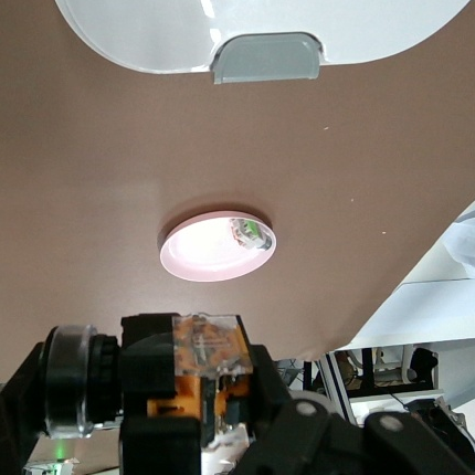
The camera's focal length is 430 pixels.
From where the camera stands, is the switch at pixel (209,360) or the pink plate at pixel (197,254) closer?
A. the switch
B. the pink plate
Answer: A.
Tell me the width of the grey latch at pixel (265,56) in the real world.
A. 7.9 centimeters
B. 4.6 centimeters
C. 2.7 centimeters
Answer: C.
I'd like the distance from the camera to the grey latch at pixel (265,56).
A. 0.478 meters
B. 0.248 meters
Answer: B.
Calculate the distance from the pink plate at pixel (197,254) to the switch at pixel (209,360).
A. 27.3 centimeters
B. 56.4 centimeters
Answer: B.
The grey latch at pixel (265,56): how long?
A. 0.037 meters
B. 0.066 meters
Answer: B.
